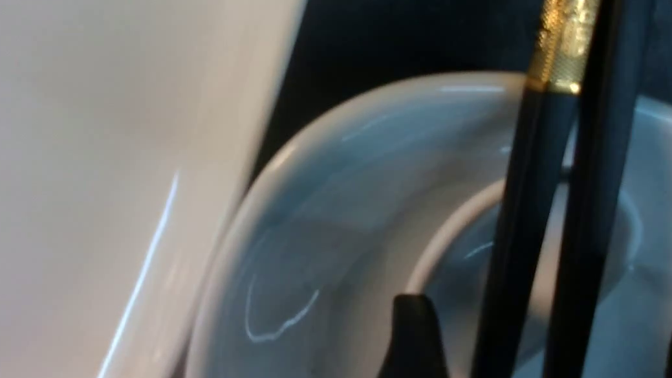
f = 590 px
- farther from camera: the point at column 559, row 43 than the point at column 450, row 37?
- No.
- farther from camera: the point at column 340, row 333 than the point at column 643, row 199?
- Yes.
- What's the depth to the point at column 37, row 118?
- 5.4 inches.
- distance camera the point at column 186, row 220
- 5.7 inches.
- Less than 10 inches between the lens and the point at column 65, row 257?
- Yes.
